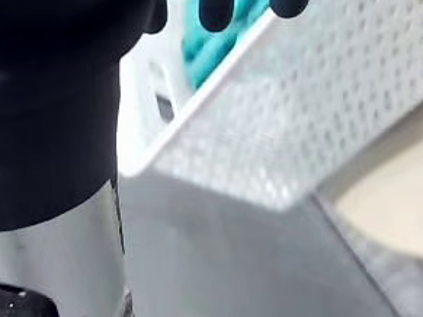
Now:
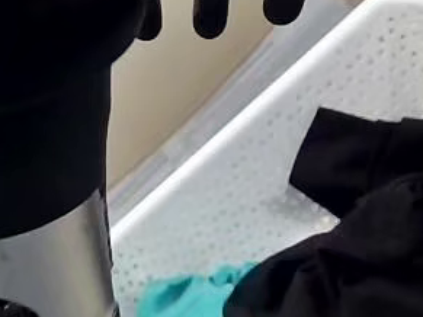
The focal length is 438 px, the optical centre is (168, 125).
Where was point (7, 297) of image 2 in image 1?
on the gripper
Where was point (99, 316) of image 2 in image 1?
on the gripper
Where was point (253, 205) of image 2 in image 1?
out of view
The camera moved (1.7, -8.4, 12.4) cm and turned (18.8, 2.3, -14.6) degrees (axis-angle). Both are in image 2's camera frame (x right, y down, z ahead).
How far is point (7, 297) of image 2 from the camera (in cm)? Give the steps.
Same point in image 1: it moves with the camera, so can't triangulate
Estimated depth ≈ 6.7 cm
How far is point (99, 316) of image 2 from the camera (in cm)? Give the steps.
Same point in image 1: it moves with the camera, so can't triangulate
Estimated depth ≈ 8.1 cm
